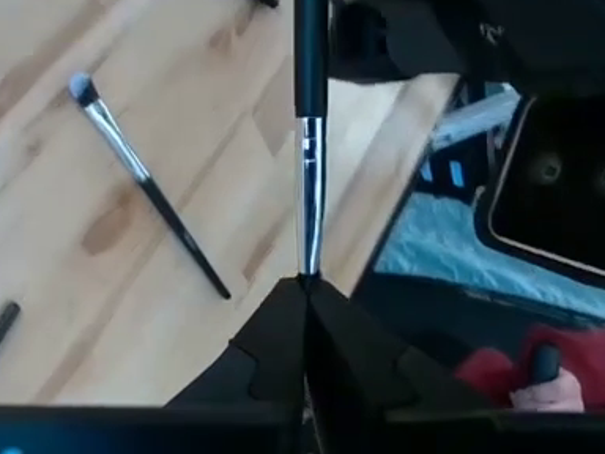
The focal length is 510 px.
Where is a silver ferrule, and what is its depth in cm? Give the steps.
Location: (311, 136)
Opposite edges: (311, 117), (311, 275)
Apparent size = 275 - 117 = 158 px
Real size ≈ 3.2 cm
Depth = focal length · real size / apparent size = 510 · 3.2 / 158 = 10.3 cm
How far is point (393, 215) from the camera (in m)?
0.484
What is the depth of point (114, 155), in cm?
21.6
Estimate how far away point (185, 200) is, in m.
0.257
